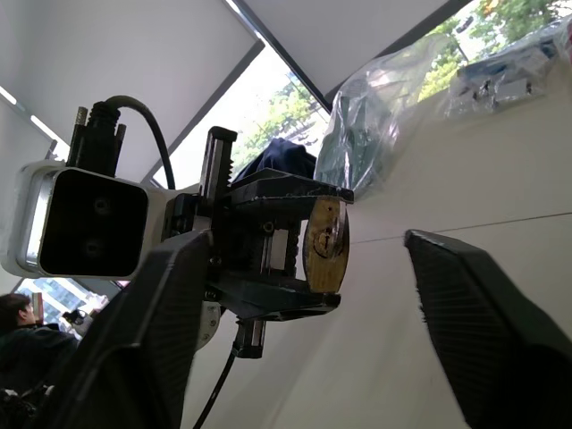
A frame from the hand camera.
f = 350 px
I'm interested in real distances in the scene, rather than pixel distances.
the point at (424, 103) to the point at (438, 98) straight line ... 3.2 centimeters
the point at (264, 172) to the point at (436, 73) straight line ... 54.1 centimeters
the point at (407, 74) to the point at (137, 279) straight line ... 61.7 centimeters
